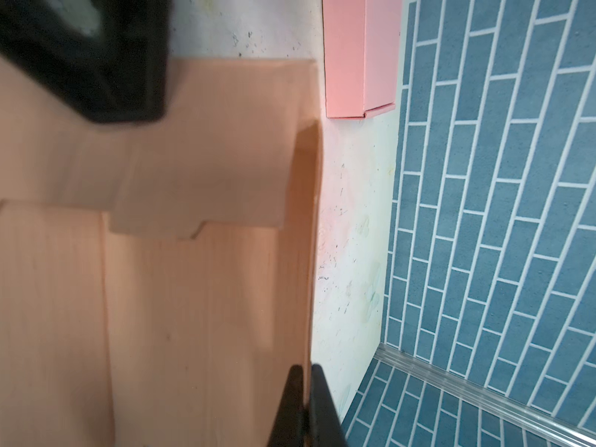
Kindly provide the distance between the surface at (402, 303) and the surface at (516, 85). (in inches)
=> 19 inches
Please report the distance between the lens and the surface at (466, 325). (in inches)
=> 23 inches
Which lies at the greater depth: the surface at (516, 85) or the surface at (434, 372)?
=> the surface at (434, 372)
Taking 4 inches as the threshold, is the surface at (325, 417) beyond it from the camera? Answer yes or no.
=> no
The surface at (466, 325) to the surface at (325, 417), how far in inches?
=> 26 inches
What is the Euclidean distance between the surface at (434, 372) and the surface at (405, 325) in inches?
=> 5 inches
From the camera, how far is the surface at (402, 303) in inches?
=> 26 inches
